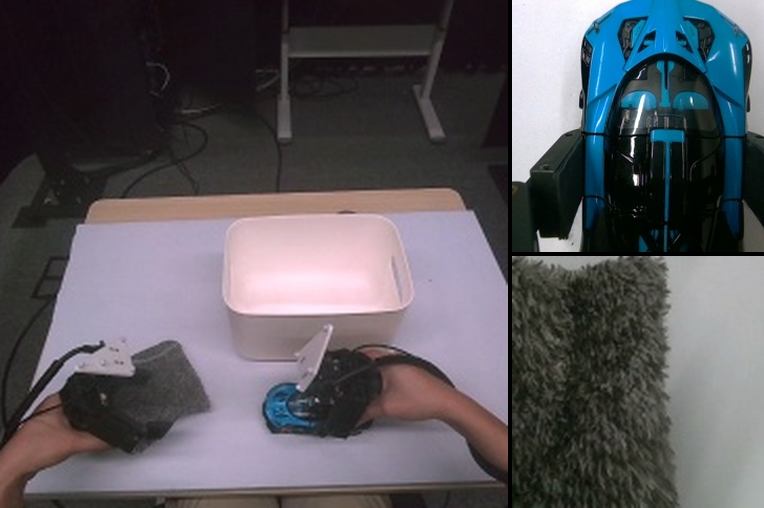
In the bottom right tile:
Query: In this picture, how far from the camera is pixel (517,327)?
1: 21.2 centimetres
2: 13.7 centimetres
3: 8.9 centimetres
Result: 2
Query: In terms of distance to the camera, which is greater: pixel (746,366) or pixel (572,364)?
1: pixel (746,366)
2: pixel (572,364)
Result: 1
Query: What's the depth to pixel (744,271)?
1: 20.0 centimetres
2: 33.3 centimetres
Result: 1
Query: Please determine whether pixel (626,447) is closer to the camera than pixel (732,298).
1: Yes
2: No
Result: 1
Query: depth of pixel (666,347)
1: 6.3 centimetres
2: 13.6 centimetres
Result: 2
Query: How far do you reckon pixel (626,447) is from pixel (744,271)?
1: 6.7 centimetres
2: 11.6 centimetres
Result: 2
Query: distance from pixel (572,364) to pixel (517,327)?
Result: 2.2 centimetres
